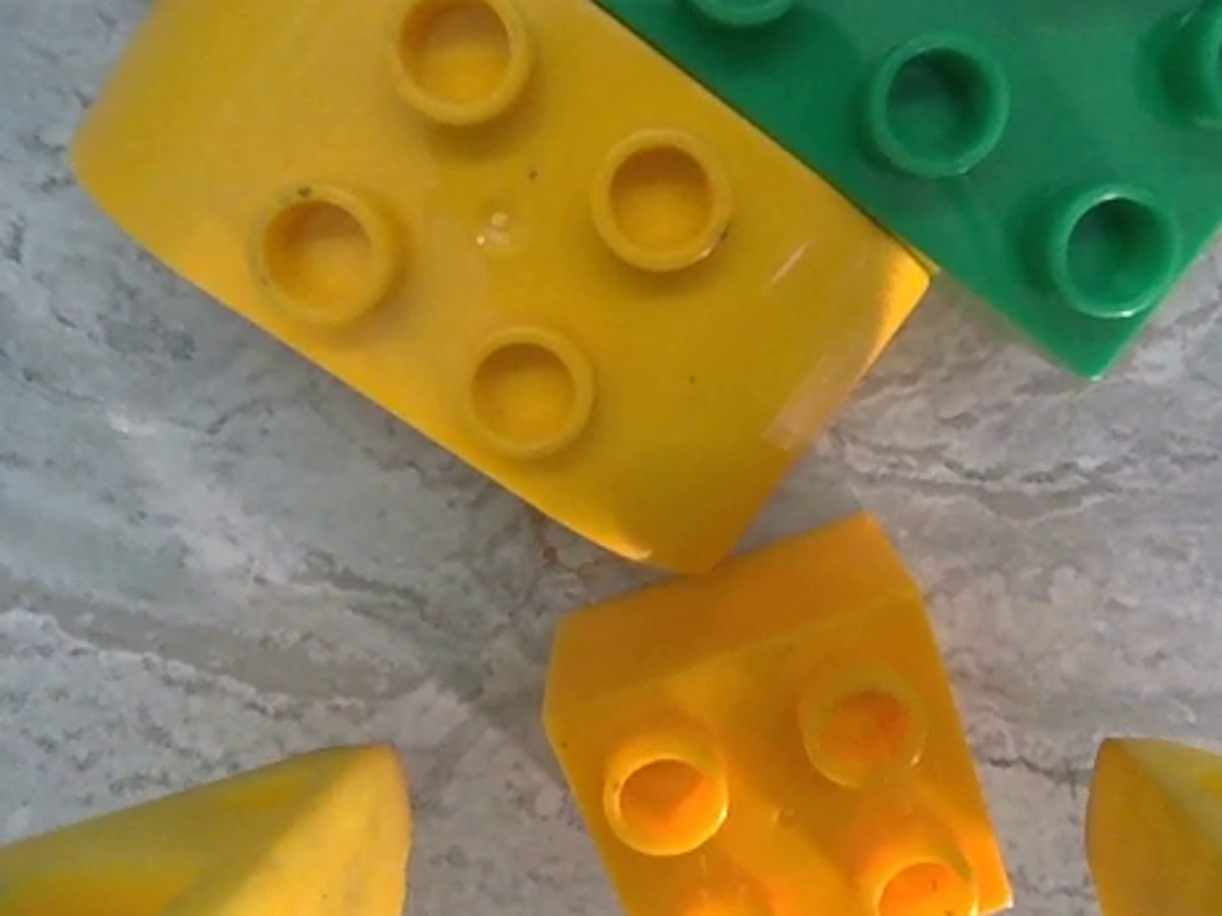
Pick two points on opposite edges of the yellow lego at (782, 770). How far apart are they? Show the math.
Real size ≈ 3.1 cm
Edge pixels: (591, 836), (956, 711)
Size in pixels = sqrt((956 - 591)^2 + (836 - 711)^2) = 386 px
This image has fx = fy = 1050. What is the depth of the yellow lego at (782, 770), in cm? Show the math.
Distance from the camera = focal length * real size / size in pixels = 1050 * 3.1 / 386 = 8.4 cm
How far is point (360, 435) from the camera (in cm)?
9.4
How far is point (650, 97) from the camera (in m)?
0.070
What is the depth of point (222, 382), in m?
0.092
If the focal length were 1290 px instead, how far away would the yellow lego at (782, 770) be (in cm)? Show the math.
Distance from the camera = focal length * real size / size in pixels = 1290 * 3.1 / 386 = 10.4 cm
